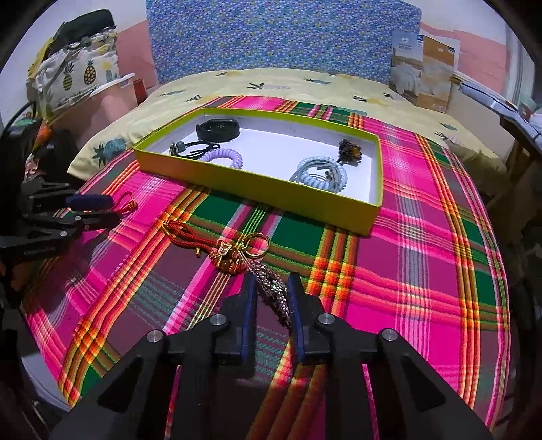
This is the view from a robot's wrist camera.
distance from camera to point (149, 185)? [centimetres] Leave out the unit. 20.9
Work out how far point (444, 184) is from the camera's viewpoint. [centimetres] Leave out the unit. 21.6
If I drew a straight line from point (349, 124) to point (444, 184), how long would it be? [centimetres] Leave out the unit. 19.5
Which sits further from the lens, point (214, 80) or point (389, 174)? point (214, 80)
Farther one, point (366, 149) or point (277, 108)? point (277, 108)
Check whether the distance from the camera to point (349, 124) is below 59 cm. yep
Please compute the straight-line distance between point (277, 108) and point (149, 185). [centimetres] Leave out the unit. 28.8
